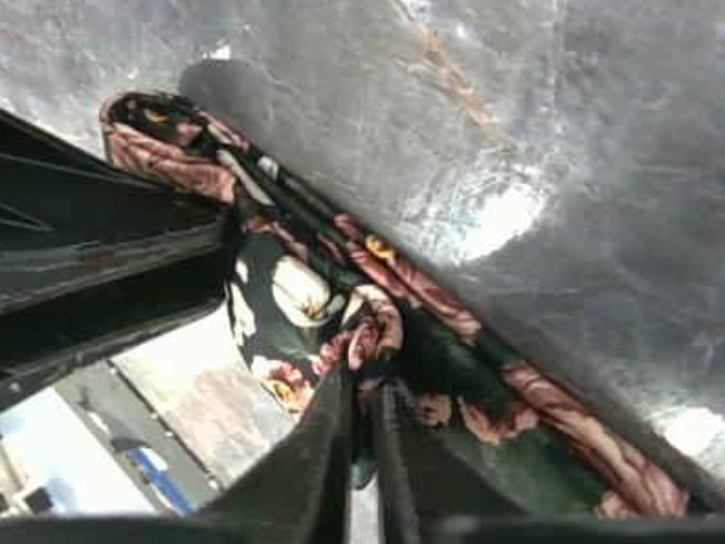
Q: How far is the surface at (x=309, y=449) located from the surface at (x=406, y=114)?
[a] 0.059 metres
[b] 0.031 metres
A: [a]
Q: Can you tell how far the surface at (x=131, y=2) is from the camera?
[a] 0.080 metres
[b] 0.170 metres
[c] 0.038 metres
A: [b]
Q: the surface at (x=489, y=436) further than 0.09 metres from cam
[a] No
[b] Yes
A: [b]
Q: Looking at this photo, what's the depth of the surface at (x=707, y=464)?
[a] 0.017 metres
[b] 0.114 metres
[c] 0.060 metres
[d] 0.032 metres
A: [b]
